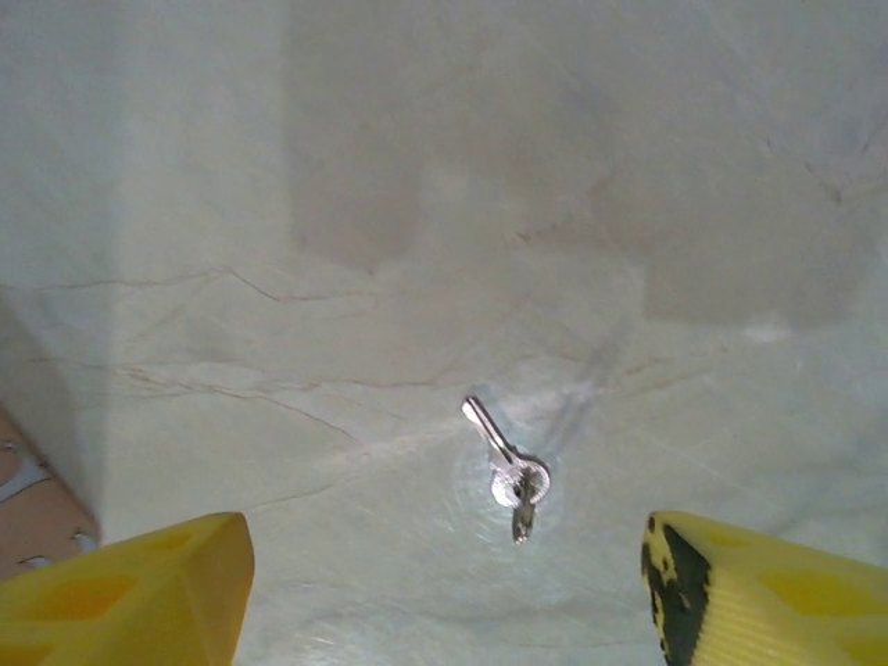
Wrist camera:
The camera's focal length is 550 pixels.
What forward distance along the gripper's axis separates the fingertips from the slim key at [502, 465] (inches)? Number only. 1.9
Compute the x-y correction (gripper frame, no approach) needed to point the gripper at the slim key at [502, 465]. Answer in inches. 0.6 right, then 1.0 down
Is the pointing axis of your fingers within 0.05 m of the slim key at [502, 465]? yep
